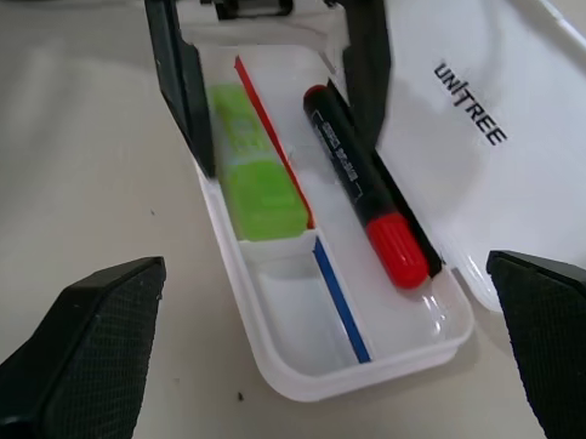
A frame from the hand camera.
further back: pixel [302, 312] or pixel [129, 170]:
Pixel [129, 170]
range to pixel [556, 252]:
17.2 centimeters
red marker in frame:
Yes
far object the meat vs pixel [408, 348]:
Meat not found
